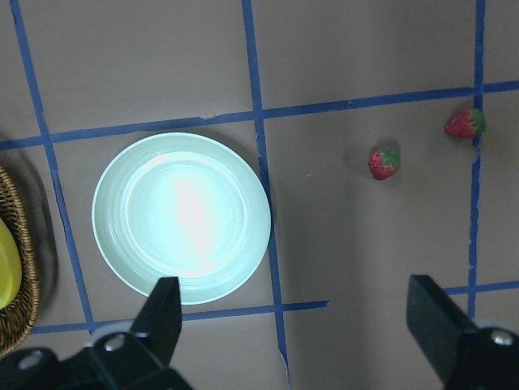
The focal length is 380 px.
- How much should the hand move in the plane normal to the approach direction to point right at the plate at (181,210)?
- 11.5 cm left; 3.8 cm down
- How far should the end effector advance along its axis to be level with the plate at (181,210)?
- Roughly 27.1 cm
